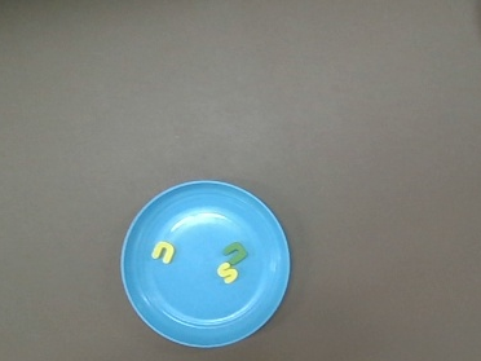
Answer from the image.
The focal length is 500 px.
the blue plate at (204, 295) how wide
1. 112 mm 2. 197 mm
2.
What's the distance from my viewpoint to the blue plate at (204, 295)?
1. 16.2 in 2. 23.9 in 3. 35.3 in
2.
